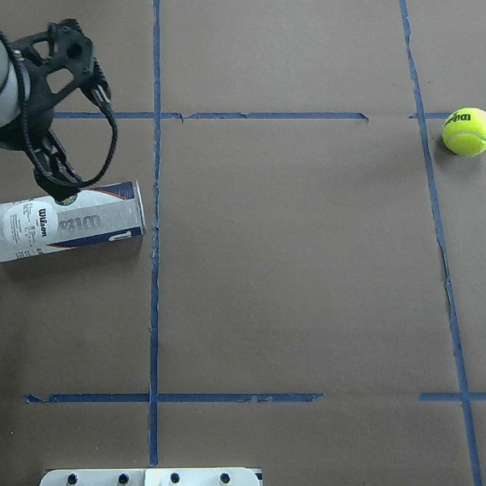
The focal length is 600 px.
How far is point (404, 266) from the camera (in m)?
0.819
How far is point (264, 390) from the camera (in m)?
0.760
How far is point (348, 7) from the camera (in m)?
0.973
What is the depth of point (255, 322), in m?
0.790
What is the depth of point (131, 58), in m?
0.931
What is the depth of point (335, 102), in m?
0.902
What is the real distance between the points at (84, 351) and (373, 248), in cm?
41.6
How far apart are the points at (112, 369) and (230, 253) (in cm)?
21.9
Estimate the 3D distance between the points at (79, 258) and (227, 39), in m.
0.414
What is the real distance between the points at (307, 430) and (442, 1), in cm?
70.4
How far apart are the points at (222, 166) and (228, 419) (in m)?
0.344
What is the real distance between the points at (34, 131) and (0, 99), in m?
0.073
